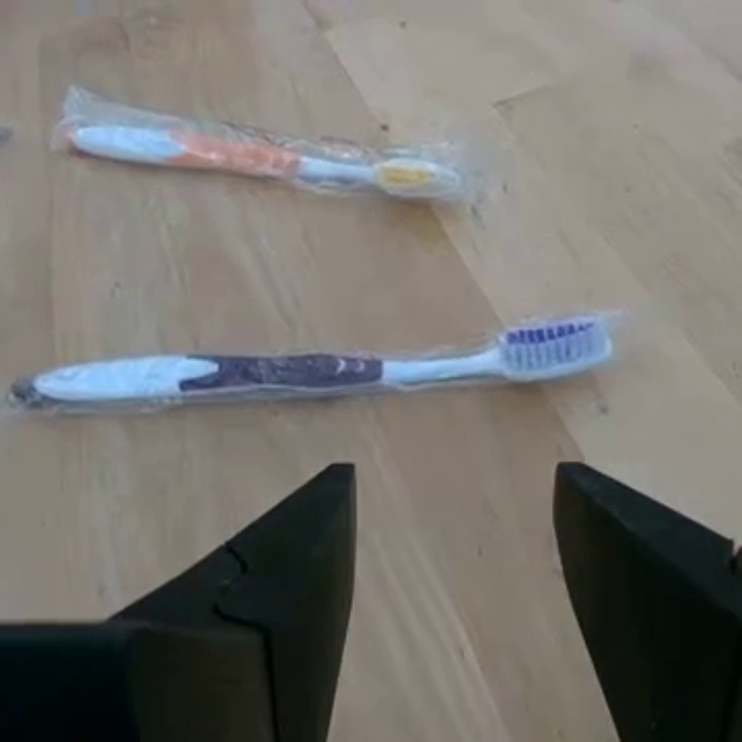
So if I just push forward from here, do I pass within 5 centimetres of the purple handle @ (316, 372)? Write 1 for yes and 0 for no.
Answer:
1
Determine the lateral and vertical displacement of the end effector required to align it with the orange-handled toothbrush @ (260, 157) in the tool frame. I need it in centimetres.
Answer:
6.2 centimetres to the left, then 4.4 centimetres up.
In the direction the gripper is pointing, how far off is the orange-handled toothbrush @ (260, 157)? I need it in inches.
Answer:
About 7.0 inches.
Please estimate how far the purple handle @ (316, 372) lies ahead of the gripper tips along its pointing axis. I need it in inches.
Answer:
About 3.5 inches.
